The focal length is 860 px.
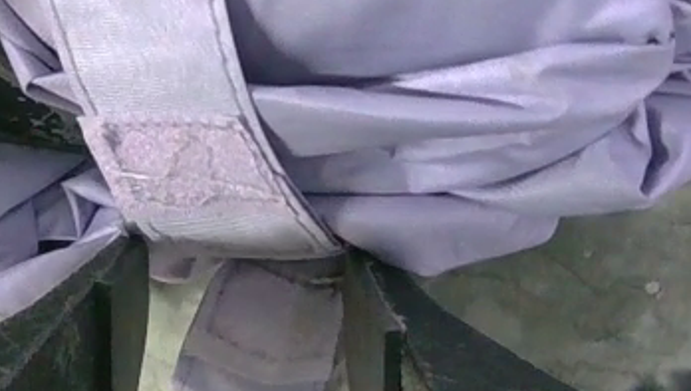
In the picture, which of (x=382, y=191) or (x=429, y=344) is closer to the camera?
(x=429, y=344)

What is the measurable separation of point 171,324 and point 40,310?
0.074 m

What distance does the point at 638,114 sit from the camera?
0.350 feet

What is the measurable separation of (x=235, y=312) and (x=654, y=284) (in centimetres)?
6.6

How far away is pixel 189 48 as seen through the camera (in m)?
0.107

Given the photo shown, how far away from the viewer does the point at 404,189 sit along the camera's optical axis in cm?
12.3

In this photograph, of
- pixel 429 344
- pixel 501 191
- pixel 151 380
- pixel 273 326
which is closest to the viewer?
pixel 429 344

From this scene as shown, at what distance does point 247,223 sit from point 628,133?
0.174 feet

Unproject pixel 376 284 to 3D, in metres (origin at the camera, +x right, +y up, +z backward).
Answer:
(0.004, -0.012, -0.117)

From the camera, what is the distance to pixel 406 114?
10.5cm

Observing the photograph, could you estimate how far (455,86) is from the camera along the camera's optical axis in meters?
0.102

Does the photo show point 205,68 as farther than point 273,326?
No

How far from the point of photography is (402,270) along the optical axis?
0.129 m

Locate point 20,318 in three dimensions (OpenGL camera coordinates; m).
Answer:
(-0.040, -0.015, -0.103)

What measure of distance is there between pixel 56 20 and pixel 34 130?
44mm

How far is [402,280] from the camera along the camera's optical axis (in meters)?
0.123

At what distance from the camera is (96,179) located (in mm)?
154

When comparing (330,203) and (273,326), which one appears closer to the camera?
(330,203)

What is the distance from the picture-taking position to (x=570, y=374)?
13.7 centimetres

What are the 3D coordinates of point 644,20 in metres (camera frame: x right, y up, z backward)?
(0.030, 0.018, -0.090)

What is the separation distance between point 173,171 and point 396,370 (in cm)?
4.8

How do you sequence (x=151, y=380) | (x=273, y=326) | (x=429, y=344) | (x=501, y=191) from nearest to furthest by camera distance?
1. (x=429, y=344)
2. (x=501, y=191)
3. (x=273, y=326)
4. (x=151, y=380)
